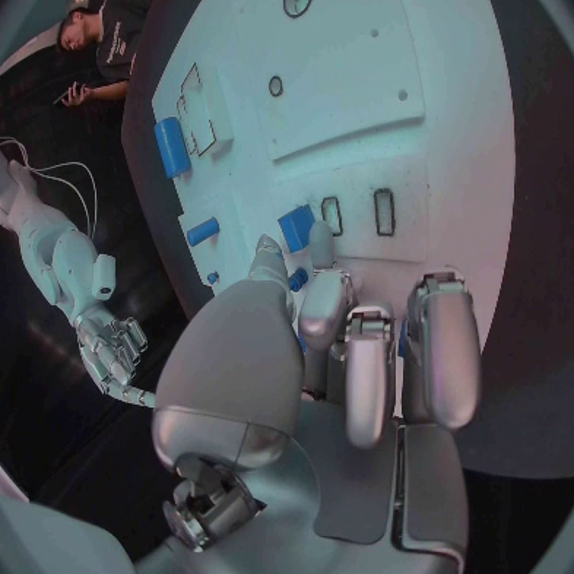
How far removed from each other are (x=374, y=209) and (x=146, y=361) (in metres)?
1.232

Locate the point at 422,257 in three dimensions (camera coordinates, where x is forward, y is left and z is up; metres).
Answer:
(0.108, -0.085, 0.015)

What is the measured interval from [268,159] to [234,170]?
0.046 m

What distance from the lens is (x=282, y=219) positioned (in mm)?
137

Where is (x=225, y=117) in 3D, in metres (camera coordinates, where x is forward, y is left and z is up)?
(0.154, 0.057, 0.124)

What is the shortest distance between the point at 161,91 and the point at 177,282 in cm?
35.1

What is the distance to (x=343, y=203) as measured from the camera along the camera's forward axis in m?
0.125

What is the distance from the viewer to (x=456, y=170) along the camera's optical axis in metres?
0.079

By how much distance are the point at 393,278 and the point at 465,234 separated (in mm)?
56

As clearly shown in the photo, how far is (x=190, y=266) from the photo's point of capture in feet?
1.187

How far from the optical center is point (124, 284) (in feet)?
2.633

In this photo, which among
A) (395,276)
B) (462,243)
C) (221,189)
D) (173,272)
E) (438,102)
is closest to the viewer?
(438,102)

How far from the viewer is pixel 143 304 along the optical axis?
90.4 cm

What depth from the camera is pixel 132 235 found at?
78.3 cm

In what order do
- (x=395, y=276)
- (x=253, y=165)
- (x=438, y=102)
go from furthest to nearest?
1. (x=253, y=165)
2. (x=395, y=276)
3. (x=438, y=102)

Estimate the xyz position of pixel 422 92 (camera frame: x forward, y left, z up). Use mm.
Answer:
(72, -73, 84)

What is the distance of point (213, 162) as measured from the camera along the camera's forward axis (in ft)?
0.634

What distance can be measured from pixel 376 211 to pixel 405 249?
0.089 feet

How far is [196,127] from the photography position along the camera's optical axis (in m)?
0.163

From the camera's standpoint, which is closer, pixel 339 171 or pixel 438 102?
pixel 438 102

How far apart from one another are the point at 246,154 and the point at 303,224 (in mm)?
82

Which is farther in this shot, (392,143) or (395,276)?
(395,276)

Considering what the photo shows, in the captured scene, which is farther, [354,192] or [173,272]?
[173,272]
